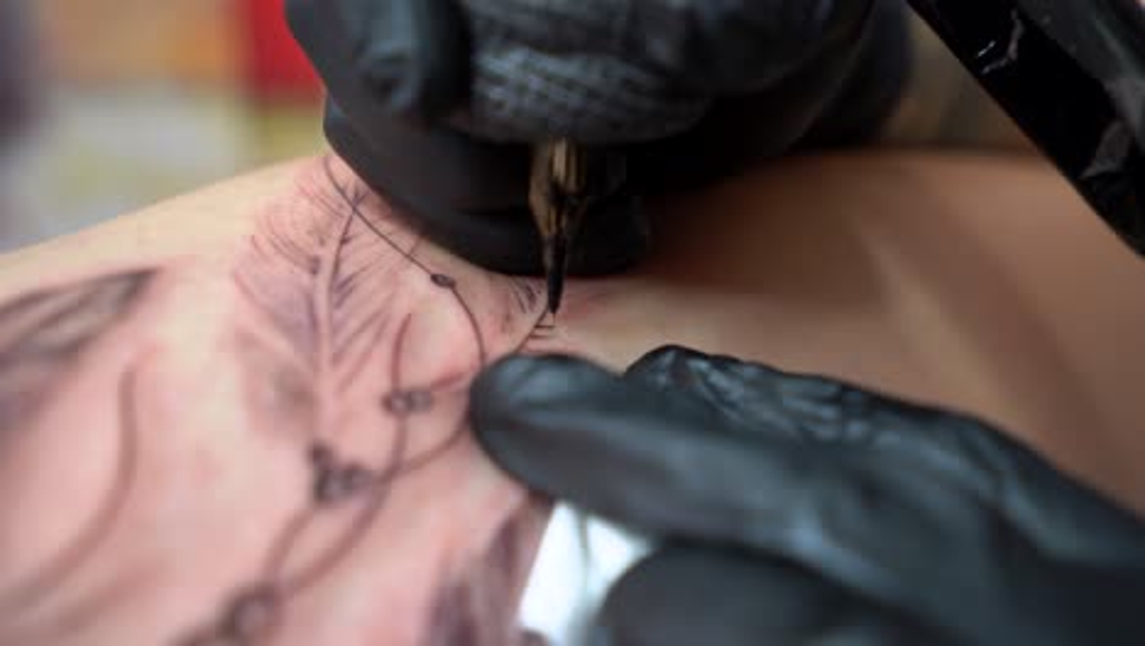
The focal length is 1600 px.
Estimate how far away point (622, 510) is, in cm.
18.7
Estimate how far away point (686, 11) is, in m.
0.19
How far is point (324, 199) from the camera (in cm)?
23.6
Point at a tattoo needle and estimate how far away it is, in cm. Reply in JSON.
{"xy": [559, 206], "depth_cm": 21.3}
